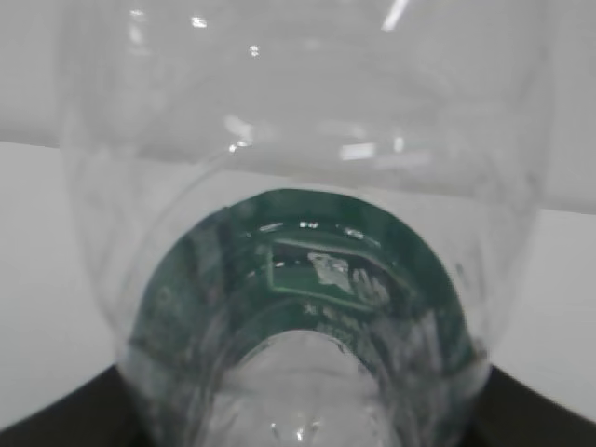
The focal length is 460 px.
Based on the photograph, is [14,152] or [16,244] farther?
[14,152]

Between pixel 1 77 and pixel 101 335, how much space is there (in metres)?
0.30

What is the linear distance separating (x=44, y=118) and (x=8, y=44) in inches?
2.76

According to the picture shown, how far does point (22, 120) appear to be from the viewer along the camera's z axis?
445 millimetres

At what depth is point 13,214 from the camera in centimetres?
35.0

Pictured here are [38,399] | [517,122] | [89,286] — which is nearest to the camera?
[38,399]

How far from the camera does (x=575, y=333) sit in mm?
257

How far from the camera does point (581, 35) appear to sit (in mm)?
337

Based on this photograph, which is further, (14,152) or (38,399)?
(14,152)

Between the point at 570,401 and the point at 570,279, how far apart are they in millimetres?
100

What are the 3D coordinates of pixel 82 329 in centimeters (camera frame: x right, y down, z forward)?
(-12.1, 6.8, 25.6)

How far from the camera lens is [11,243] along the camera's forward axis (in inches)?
12.62

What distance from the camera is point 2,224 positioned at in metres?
0.34

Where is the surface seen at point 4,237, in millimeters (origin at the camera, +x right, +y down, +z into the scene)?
(-209, 22, 325)

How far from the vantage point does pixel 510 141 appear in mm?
370

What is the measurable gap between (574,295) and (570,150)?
0.15 metres

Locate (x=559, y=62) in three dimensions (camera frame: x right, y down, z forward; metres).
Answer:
(0.195, -0.109, 0.349)

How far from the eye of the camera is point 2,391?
0.22 metres

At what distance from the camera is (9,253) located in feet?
1.02

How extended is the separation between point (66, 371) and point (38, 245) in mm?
121

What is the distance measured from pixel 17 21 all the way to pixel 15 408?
0.32 metres

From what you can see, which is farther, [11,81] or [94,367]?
[11,81]

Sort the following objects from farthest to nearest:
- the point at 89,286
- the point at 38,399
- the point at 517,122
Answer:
the point at 517,122
the point at 89,286
the point at 38,399
